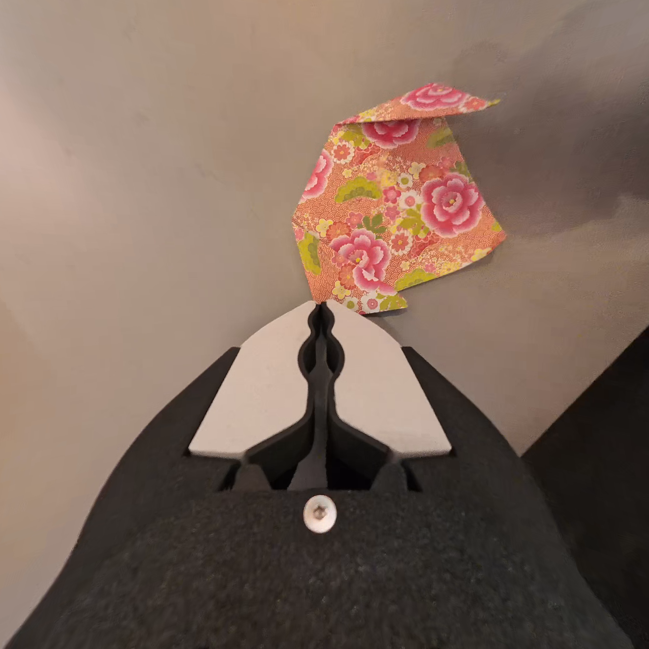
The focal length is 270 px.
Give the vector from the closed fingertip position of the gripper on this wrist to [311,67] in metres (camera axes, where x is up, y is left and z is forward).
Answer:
(0.138, 0.006, 0.013)

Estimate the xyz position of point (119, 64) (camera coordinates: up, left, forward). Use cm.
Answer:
(15.6, 12.3, 16.4)

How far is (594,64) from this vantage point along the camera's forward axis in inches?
5.74

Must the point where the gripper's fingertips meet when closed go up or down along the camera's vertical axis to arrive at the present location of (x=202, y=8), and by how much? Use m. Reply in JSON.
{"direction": "up", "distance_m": 0.179}

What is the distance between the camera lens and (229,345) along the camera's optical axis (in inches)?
5.85

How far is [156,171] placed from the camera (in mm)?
158

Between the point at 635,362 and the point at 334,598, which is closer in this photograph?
the point at 334,598

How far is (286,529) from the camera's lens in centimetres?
4.7

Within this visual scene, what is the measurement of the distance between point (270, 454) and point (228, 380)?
0.088 ft

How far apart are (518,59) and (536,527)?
218 mm

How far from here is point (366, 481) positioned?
0.14m

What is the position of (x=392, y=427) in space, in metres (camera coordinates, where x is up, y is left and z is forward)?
(-0.026, -0.017, 0.068)

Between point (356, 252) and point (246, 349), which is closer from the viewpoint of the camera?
point (246, 349)

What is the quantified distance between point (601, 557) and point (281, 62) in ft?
0.98

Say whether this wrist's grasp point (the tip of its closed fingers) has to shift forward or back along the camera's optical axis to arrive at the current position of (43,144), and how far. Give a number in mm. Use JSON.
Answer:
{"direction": "forward", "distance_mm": 20}

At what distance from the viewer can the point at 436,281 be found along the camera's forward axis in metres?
0.14

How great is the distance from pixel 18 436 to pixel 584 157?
34.2cm

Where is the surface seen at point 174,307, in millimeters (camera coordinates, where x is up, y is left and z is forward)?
(10, 84, 152)

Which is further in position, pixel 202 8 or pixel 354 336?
pixel 202 8

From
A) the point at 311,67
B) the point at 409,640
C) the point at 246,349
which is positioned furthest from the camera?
the point at 311,67

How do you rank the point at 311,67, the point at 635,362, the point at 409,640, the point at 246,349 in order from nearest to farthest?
the point at 409,640, the point at 246,349, the point at 635,362, the point at 311,67

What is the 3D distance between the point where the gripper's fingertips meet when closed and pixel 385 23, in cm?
16.6

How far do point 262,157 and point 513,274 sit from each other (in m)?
0.15

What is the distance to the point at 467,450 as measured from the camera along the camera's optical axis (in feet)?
0.21

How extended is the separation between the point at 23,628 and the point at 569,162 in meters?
0.24

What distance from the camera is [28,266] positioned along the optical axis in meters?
0.16

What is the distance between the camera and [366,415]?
71mm
